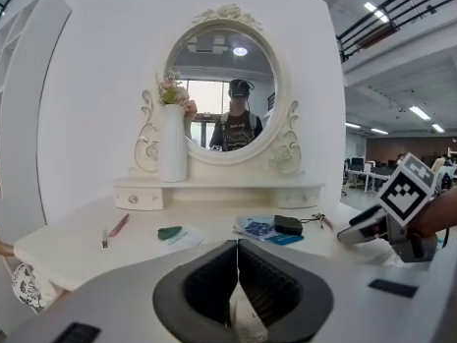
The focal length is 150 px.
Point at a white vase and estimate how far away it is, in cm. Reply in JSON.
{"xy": [172, 149], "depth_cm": 42.8}
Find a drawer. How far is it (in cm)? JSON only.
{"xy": [128, 199], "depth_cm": 39.4}
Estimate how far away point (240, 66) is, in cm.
54.2
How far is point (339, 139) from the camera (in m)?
0.660
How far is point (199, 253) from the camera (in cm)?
8.4
